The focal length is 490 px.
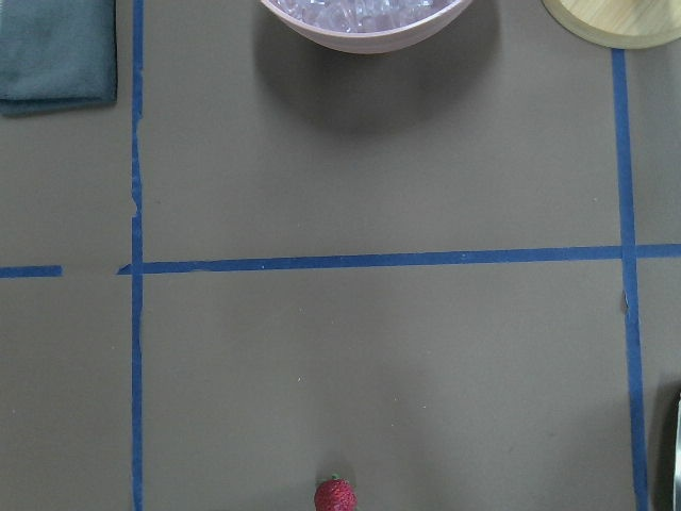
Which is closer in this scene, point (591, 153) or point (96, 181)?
point (591, 153)

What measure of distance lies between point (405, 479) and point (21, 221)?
15.80 inches

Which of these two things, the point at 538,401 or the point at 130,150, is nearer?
the point at 538,401

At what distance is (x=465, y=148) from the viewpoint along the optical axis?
1.292 feet

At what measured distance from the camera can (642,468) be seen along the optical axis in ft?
1.199

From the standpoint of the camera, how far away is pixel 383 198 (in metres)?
0.401

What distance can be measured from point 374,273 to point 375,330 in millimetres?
46

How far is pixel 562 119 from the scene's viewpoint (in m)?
0.385

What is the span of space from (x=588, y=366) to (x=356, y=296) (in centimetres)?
18.5

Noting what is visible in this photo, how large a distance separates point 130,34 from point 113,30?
14mm

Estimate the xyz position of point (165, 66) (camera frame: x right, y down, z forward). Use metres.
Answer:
(-0.155, -0.164, 0.432)

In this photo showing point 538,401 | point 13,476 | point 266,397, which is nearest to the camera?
point 538,401

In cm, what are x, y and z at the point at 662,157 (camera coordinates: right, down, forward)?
(24.4, -7.4, 37.4)

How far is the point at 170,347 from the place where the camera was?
0.419m

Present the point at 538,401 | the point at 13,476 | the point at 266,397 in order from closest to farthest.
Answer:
the point at 538,401, the point at 266,397, the point at 13,476

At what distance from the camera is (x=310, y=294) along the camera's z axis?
0.406 meters

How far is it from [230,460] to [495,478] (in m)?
0.213

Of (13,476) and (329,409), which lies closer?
(329,409)

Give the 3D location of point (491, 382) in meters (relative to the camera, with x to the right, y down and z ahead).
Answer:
(0.116, 0.100, 0.383)

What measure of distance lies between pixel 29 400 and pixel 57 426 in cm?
3.6

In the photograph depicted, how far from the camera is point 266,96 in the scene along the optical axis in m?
0.418

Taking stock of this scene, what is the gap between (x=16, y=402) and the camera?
43.5 cm

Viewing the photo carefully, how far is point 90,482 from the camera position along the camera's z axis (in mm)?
423
